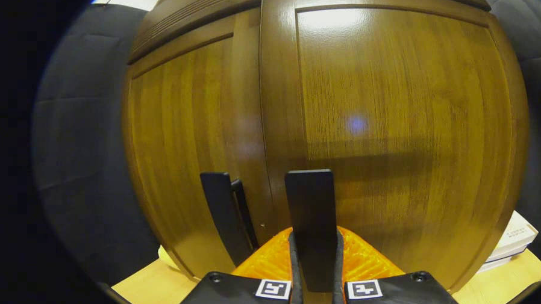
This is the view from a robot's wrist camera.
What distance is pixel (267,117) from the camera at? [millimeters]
Around 154 millimeters.
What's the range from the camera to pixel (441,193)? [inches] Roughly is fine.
Roughly 4 inches from the viewpoint.
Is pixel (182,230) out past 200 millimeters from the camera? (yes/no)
Yes
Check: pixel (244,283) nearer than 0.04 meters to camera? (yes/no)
No
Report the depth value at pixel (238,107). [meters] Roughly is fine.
It's 0.17 meters away.
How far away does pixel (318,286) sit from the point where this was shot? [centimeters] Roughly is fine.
It's 12 centimeters away.
